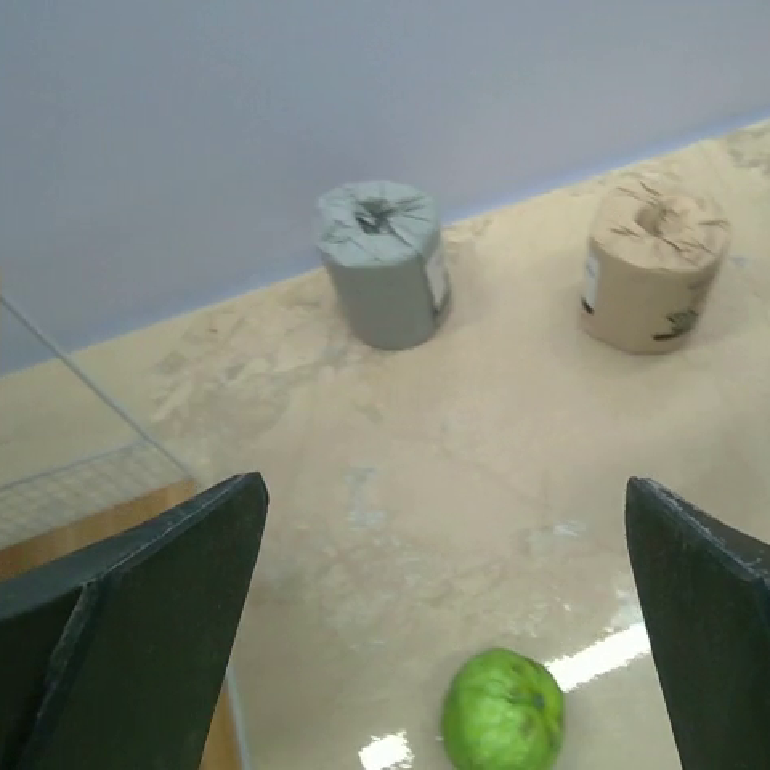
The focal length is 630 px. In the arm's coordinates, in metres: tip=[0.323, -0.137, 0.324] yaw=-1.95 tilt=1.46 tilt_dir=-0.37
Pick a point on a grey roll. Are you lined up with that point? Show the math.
Grey roll: pixel (379, 228)
Going straight down, the gripper lands at: (490, 689)
Gap right in the image ≈ -0.080 m
Gap up in the image ≈ 0.334 m
Image right, in the arm's axes = (cos(yaw), sin(yaw)) = (cos(-1.95), sin(-1.95)) = (-0.370, -0.929)
Image up, in the arm's axes = (-sin(yaw), cos(yaw)) = (0.929, -0.370)
Move = gap right * image right + gap up * image up = -0.080 * (-0.370, -0.929) + 0.334 * (0.929, -0.370) = (0.340, -0.049) m
New position = tip + move = (0.323, -0.137) + (0.340, -0.049) = (0.663, -0.186) m
Length of the move = sqrt(0.340^2 + (-0.049)^2) = 0.344 m
Lined up (within 0.02 m)? 0.344 >= 0.02, so no
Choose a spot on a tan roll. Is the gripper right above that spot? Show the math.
Tan roll: pixel (656, 244)
Going straight down, the gripper lands at: (490, 689)
Gap right in the image ≈ 0.135 m
Gap up in the image ≈ 0.297 m
Image right, in the arm's axes = (cos(yaw), sin(yaw)) = (cos(-1.95), sin(-1.95)) = (-0.370, -0.929)
Image up, in the arm's axes = (-sin(yaw), cos(yaw)) = (0.929, -0.370)
Move = gap right * image right + gap up * image up = 0.135 * (-0.370, -0.929) + 0.297 * (0.929, -0.370) = (0.226, -0.235) m
New position = tip + move = (0.323, -0.137) + (0.226, -0.235) = (0.549, -0.372) m
Length of the move = sqrt(0.226^2 + (-0.235)^2) = 0.326 m
Lined up (within 0.02 m)? 0.326 >= 0.02, so no
